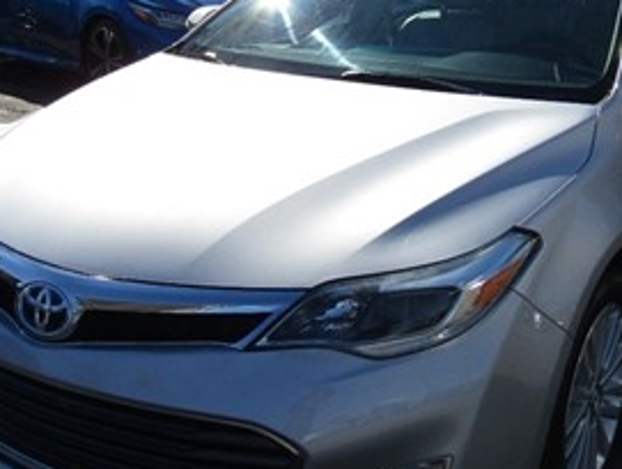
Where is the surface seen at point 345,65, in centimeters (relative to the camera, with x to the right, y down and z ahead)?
(11, -56, 345)

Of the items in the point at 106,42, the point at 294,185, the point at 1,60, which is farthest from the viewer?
the point at 1,60

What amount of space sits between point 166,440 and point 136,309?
0.29m

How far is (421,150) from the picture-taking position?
2726 millimetres

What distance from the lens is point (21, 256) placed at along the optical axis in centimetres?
251

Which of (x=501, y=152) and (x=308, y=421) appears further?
(x=501, y=152)

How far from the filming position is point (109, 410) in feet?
7.66

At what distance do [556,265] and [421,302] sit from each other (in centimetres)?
40

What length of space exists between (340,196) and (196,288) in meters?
0.44

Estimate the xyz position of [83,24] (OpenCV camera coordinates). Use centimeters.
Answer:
(-179, -166, 832)

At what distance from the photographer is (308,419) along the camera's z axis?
2184mm

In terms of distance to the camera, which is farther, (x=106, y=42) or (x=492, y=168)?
(x=106, y=42)

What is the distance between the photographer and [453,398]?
89.2 inches

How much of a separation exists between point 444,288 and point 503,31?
1.45 m

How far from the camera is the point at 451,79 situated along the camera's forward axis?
3.27 metres

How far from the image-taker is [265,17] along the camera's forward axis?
3.94m

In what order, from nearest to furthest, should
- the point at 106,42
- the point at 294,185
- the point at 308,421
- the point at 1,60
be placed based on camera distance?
the point at 308,421 → the point at 294,185 → the point at 106,42 → the point at 1,60

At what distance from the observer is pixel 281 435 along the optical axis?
218cm

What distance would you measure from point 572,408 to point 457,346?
0.61 m

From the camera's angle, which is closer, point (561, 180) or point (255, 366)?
point (255, 366)

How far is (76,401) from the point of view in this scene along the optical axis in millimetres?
2381

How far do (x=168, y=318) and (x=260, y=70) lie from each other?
4.75 feet

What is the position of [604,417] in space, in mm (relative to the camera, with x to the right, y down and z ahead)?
(827, 511, 2961)
